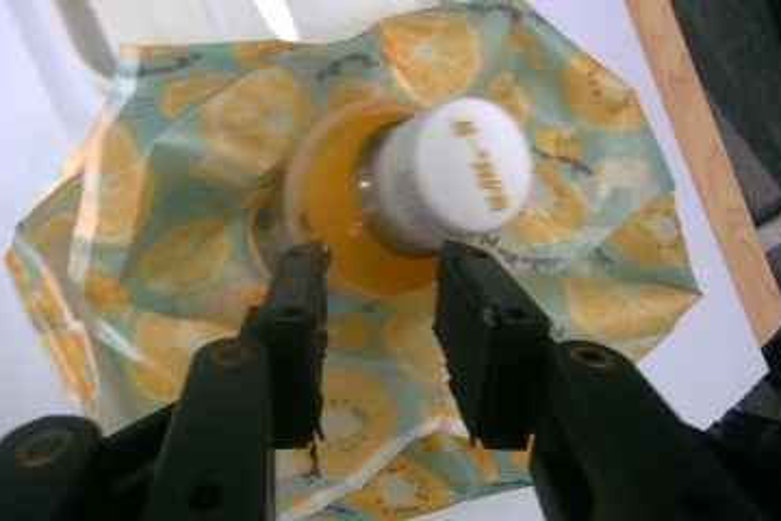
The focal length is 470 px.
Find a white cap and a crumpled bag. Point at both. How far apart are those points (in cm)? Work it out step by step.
White cap: at (452, 172), depth ~ 9.8 cm
Crumpled bag: at (159, 270), depth ~ 22.0 cm
Gap in the image plane ~ 10.9 cm
Depth gap = 22.0 - 9.8 = 12.2 cm
Straight-line distance = sqrt(gap in the image plane**2 + depth gap**2) = sqrt(10.9**2 + 12.2**2) = 16.4 cm
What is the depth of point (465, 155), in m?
0.097
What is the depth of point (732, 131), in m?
1.238
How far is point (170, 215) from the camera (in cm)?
19.3
